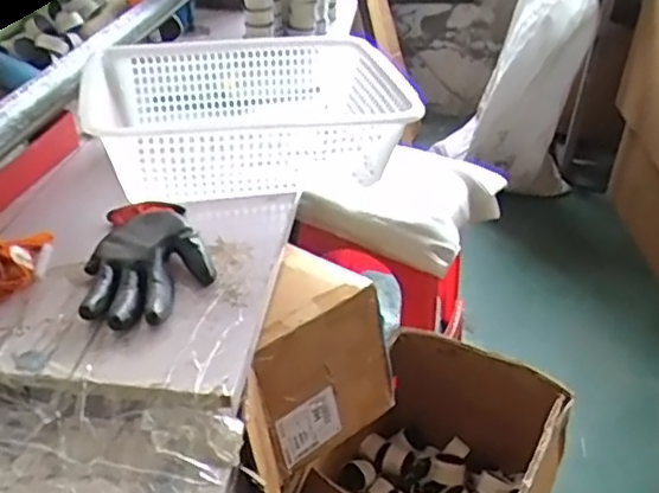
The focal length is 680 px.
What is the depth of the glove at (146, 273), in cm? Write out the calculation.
Edges: (84, 271), (216, 271)
True size ~ 13.2 cm
Size in pixels = 216 - 84 = 132 px
Distance from the camera = focal length * true size / size in pixels = 680 * 13.2 / 132 = 68.0 cm
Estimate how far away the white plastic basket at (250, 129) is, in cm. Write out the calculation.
Edges: (80, 127), (425, 109)
True size ~ 44.2 cm
Size in pixels = sqrt((425 - 80)**2 + (127 - 109)**2) = 345 px
Distance from the camera = focal length * true size / size in pixels = 680 * 44.2 / 345 = 87.1 cm
